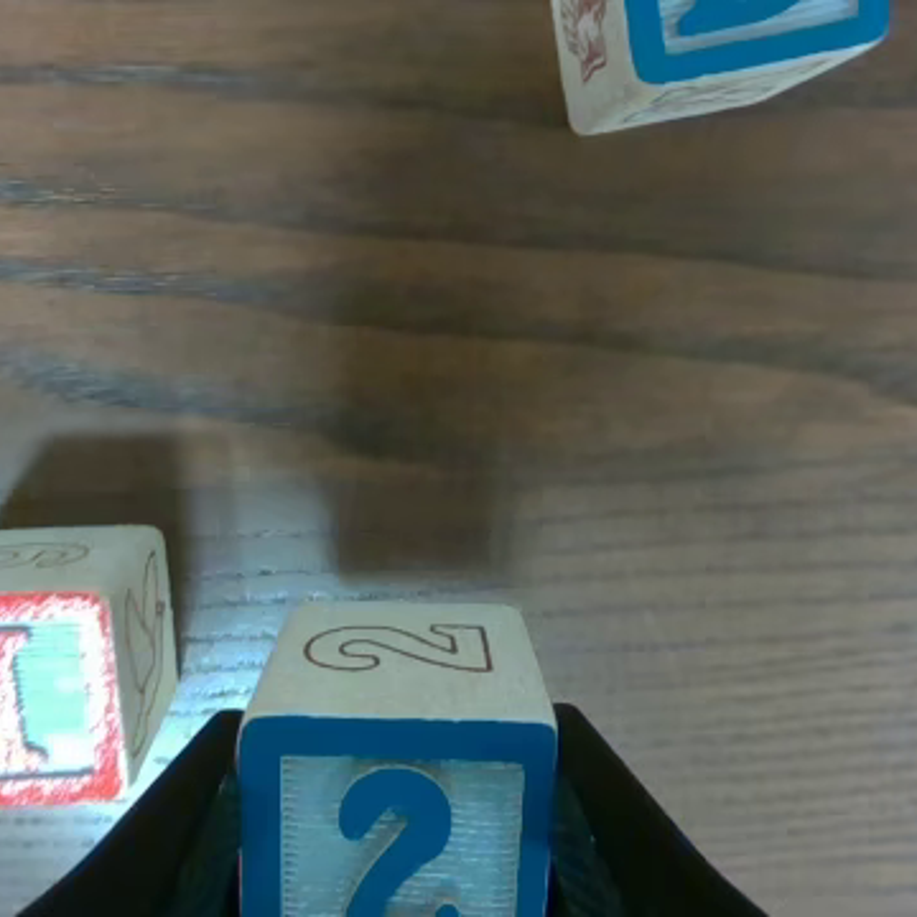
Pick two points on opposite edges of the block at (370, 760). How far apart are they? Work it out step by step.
Physical size ≈ 2.8 cm
Edges: (240, 760), (554, 760)
Apparent size = 554 - 240 = 314 px
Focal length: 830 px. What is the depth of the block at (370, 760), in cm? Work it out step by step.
Depth = focal length × physical size / apparent size = 830 × 2.8 / 314 = 7.4 cm
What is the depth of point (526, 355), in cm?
12.8
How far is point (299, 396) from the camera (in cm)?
12.8
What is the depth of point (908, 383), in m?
0.130
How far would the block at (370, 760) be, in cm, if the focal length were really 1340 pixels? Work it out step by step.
Depth = focal length × physical size / apparent size = 1340 × 2.8 / 314 = 11.9 cm
